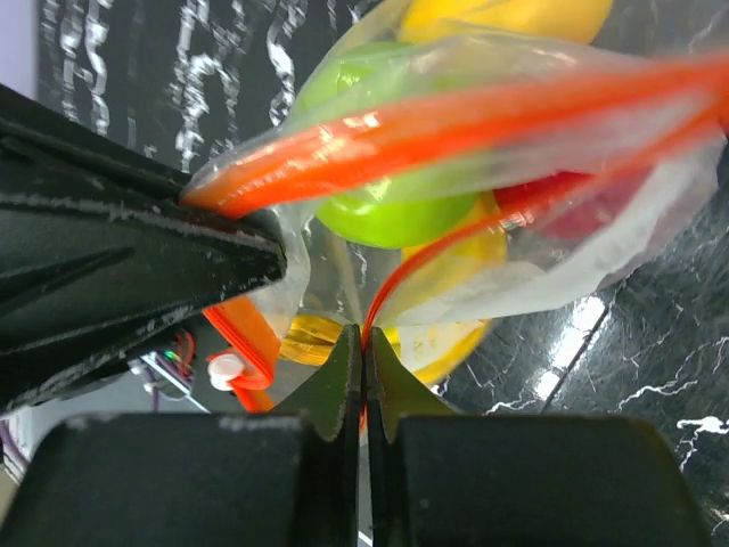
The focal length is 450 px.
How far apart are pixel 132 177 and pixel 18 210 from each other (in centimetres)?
2.2

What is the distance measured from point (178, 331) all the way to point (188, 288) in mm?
357

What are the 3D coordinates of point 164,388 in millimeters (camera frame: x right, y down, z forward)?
(-222, 119, 482)

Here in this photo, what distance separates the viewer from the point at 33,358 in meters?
0.099

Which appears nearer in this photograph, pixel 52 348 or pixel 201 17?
pixel 52 348

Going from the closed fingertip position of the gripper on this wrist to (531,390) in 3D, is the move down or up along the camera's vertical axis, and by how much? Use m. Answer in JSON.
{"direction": "down", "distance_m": 0.053}

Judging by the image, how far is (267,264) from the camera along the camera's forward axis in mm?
109

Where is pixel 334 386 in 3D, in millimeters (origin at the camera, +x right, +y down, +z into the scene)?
(-7, 22, 91)

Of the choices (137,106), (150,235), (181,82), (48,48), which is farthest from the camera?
(48,48)

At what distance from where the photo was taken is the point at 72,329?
101 millimetres

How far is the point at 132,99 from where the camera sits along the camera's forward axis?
407 mm

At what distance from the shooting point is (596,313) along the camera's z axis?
259 mm

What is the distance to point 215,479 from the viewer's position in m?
0.031

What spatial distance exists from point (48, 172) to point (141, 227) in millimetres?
18

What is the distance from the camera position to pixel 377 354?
0.112m

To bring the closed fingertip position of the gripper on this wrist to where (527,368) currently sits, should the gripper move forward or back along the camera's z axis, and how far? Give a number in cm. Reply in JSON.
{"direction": "forward", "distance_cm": 13.7}

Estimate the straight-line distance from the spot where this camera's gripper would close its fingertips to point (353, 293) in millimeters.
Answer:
189

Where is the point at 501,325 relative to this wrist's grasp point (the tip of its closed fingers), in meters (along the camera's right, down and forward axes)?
(0.088, 0.011, 0.139)

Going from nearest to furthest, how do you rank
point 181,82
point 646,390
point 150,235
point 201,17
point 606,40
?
point 150,235
point 606,40
point 646,390
point 201,17
point 181,82

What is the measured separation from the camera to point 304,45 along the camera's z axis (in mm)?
310

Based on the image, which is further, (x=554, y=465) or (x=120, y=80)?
(x=120, y=80)

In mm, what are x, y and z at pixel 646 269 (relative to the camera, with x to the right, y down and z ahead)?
(151, -5, 241)

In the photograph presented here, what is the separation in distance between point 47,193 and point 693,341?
286 millimetres

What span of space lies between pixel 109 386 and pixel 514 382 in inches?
18.94

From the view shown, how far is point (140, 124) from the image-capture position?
0.408m

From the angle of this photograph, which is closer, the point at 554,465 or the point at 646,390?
the point at 554,465

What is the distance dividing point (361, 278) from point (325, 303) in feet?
0.135
